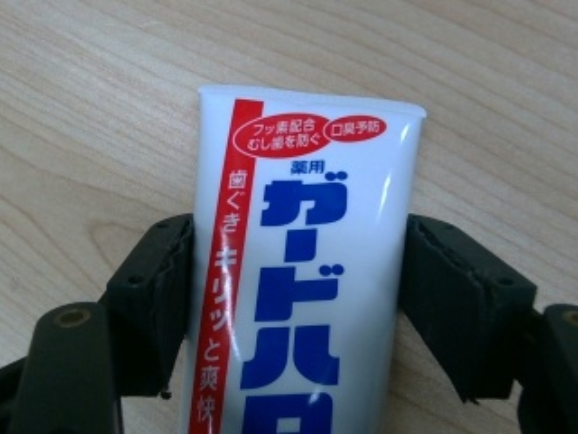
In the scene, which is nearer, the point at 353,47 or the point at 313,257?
the point at 313,257

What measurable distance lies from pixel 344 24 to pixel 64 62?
86 mm

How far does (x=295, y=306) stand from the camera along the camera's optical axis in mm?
79

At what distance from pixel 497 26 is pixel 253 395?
122mm

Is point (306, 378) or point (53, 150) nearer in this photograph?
point (306, 378)

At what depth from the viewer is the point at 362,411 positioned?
0.08 m

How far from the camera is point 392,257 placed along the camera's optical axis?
0.279 feet

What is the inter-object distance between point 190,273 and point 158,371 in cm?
2.2

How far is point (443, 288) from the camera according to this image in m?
0.08

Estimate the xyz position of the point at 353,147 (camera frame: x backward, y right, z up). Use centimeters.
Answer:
(-8.8, 1.4, 1.5)

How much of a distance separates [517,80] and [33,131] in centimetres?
14.3

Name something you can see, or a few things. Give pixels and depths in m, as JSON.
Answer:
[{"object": "white toothpaste tube", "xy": [307, 272], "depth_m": 0.080}]

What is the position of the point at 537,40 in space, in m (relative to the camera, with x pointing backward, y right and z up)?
(-0.119, 0.073, 0.052)

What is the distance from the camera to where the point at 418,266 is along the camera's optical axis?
0.279ft

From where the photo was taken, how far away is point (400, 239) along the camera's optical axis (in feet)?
0.28

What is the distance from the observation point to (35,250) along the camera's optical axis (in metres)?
0.11

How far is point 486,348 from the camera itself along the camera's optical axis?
2.67 inches
